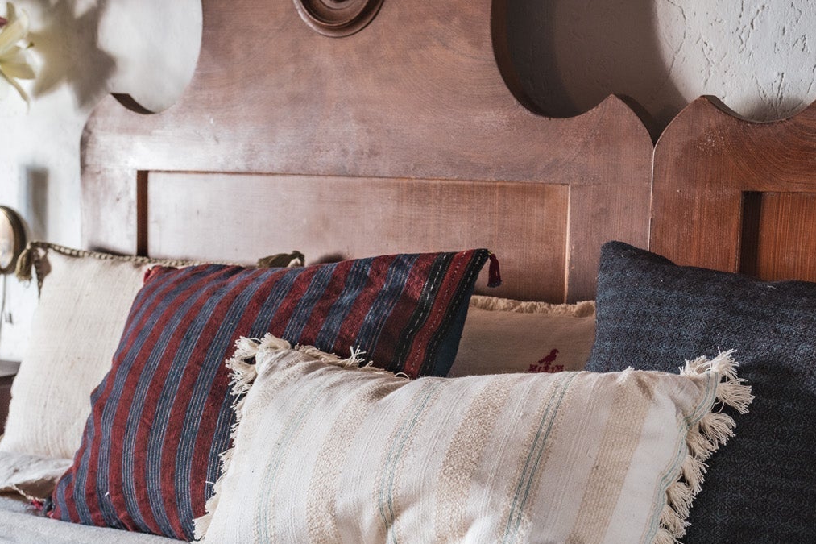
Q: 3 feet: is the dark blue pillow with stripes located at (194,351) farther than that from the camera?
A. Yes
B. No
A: A
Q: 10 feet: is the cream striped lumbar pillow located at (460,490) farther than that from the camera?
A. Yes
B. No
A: B
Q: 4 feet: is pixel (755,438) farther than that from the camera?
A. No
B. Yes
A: B
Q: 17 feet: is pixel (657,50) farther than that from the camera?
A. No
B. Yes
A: A
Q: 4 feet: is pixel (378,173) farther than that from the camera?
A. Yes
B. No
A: A
